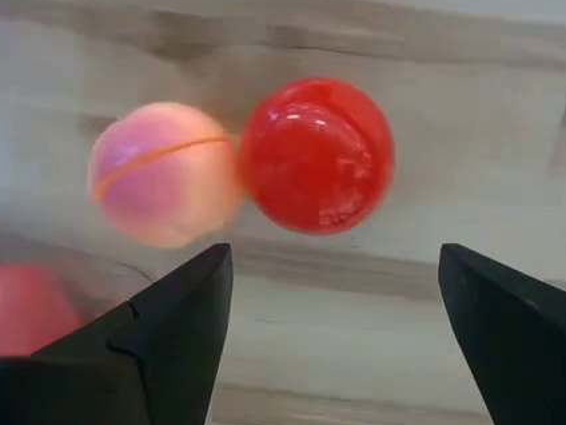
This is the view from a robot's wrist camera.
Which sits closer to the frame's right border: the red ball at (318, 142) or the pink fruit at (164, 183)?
the red ball
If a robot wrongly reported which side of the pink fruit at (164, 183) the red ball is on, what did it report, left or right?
left
